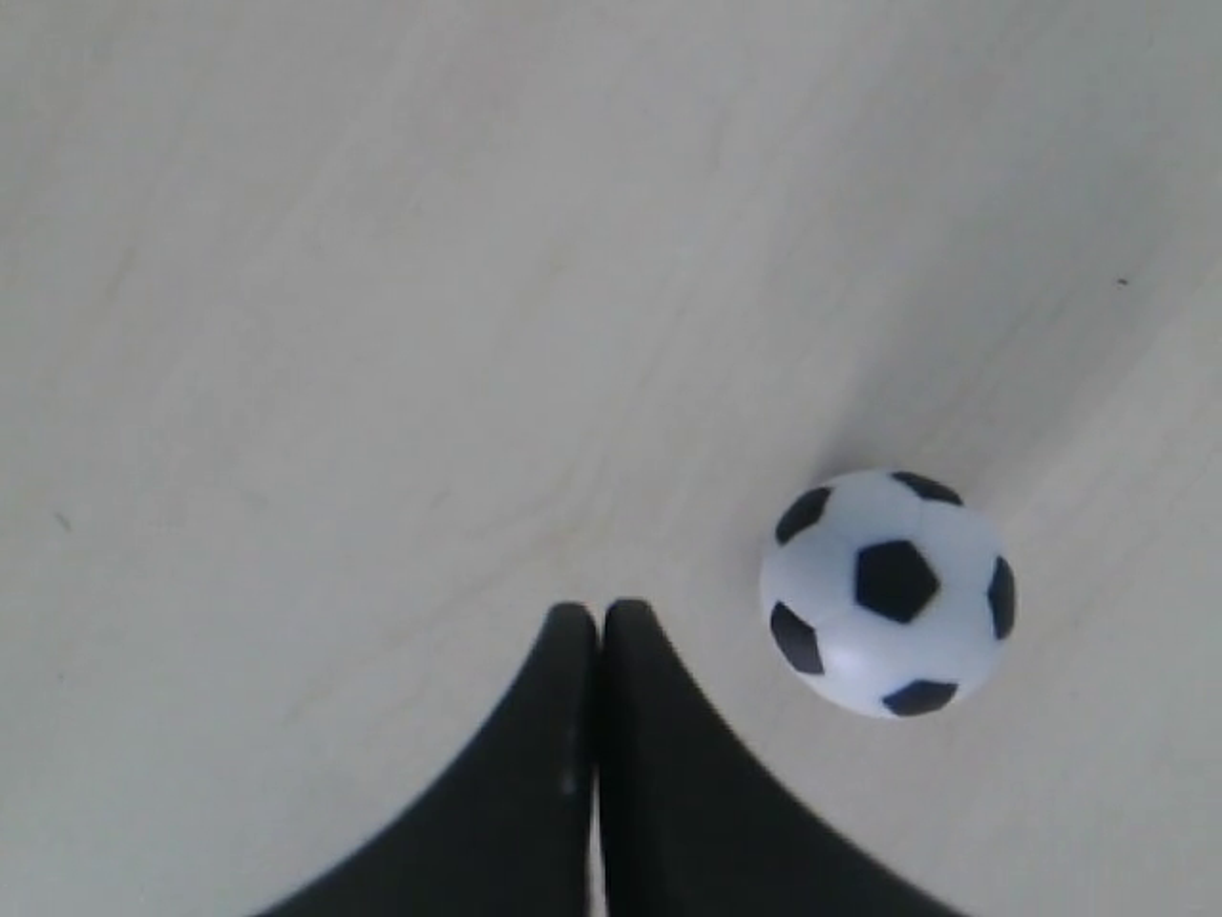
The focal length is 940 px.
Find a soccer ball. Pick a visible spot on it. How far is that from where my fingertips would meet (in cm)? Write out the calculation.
Where the fingertips would meet: pixel (604, 670), depth ≈ 12.0 cm
Soccer ball: pixel (884, 581), depth ≈ 12.4 cm
Forward = object depth - fingertip depth = 12.4 - 12.0 = 0.4 cm
Right of the fingertips ≈ 3.7 cm
Down from the fingertips ≈ -1.1 cm
Total distance = sqrt(forward^2 + right^2 + down^2) = sqrt(0.4^2 + 3.7^2 + (-1.1)^2) = 3.9 cm
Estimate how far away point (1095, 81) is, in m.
0.148
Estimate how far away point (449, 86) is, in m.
0.139
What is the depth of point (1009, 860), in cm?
17.1
